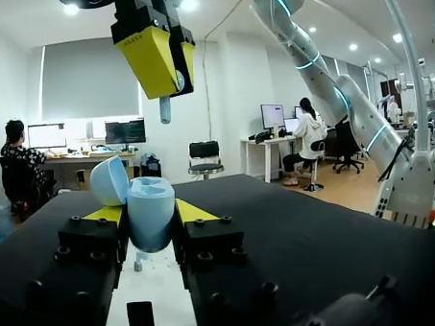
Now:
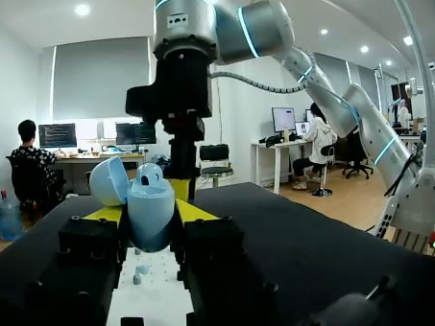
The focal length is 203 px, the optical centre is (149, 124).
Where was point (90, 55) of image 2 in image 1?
[79, 54]
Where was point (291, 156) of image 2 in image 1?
[281, 152]
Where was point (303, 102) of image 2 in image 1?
[292, 99]
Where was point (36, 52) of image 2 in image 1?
[24, 52]
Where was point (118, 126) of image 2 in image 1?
[108, 125]
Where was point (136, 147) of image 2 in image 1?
[126, 146]
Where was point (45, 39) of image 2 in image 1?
[34, 39]
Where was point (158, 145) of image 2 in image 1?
[148, 143]
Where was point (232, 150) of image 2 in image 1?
[222, 147]
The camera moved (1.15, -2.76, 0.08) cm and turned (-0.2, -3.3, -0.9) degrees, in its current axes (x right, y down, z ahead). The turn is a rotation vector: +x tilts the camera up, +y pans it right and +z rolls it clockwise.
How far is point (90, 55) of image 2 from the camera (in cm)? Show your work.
Same point in image 1: (79, 54)
Lens distortion: too large to triangulate
Depth ≈ 294.0 cm
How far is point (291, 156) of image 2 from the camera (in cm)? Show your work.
Same point in image 1: (281, 152)
Lens distortion: too large to triangulate
Depth ≈ 253.8 cm
